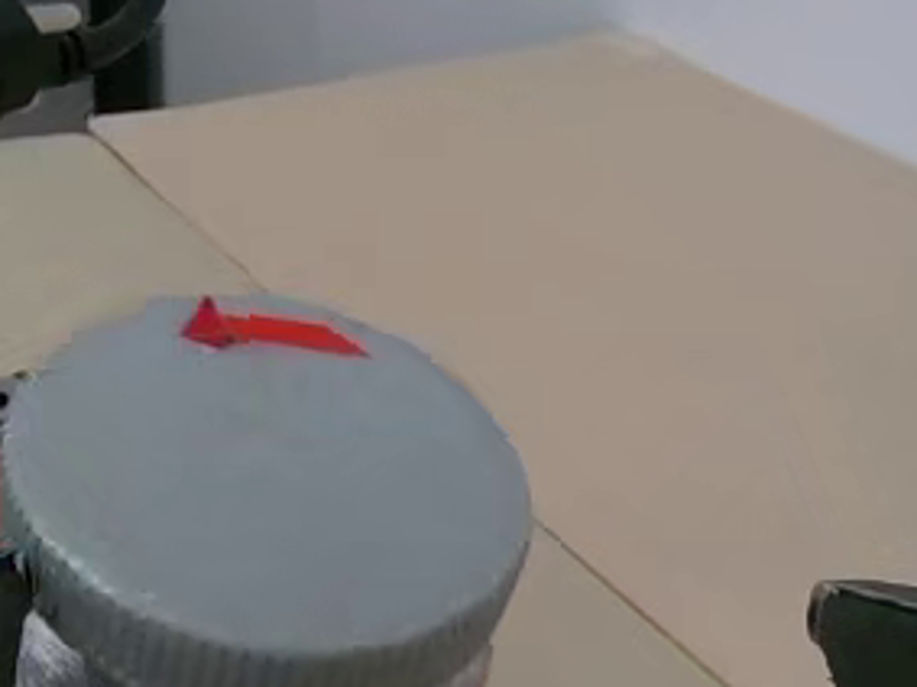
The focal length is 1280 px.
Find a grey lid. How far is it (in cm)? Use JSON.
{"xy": [270, 529], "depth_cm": 10.8}
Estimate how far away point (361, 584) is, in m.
0.104
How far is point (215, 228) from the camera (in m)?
0.562
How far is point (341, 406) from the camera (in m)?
0.124
